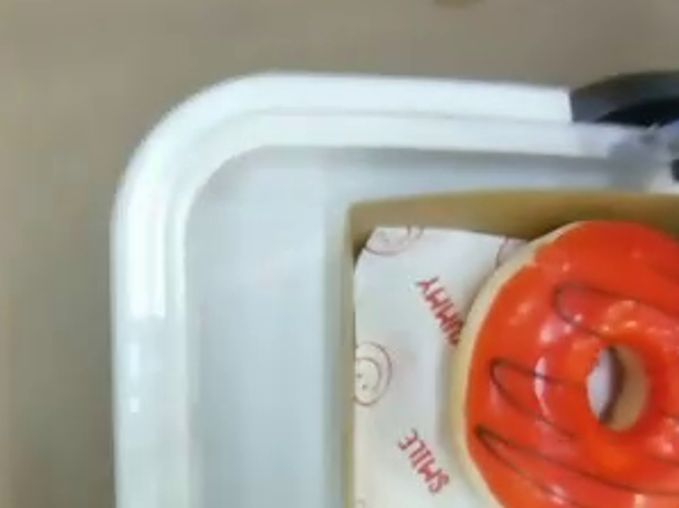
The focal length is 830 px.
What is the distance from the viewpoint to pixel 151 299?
203 millimetres

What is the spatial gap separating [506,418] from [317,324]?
0.059 m

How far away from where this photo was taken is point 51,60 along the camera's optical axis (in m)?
0.229

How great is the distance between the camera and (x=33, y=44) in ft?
0.750

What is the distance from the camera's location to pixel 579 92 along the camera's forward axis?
22.5 centimetres

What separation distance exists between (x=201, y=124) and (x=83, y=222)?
48mm

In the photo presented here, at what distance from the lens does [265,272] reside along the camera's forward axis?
229mm

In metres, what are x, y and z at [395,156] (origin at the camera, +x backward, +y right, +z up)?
(-0.228, 0.016, 0.027)

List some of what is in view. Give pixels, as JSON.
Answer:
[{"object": "red donut", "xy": [602, 379]}]

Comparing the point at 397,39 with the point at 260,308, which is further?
the point at 397,39

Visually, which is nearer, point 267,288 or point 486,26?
point 267,288

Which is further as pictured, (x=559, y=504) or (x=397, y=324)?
(x=397, y=324)

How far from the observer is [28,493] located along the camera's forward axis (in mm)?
216

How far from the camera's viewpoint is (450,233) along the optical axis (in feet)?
0.770

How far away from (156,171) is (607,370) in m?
0.147

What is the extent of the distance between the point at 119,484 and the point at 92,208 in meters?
0.079

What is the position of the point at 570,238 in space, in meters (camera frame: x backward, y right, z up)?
(-0.221, 0.063, 0.005)

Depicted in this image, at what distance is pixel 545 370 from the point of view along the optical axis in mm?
212
